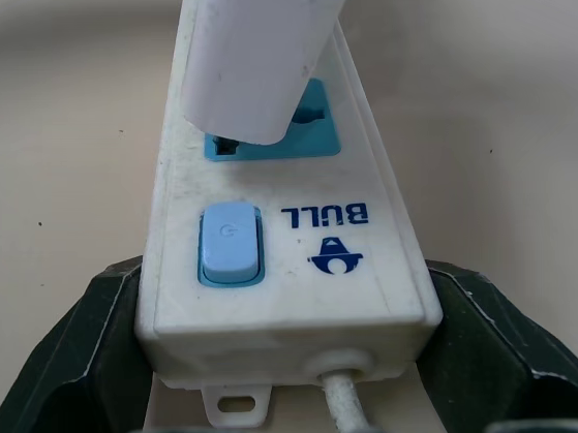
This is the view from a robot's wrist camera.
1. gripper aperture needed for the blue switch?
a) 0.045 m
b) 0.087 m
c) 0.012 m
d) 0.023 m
c) 0.012 m
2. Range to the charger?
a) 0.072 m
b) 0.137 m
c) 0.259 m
a) 0.072 m
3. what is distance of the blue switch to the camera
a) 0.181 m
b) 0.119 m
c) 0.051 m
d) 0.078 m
d) 0.078 m
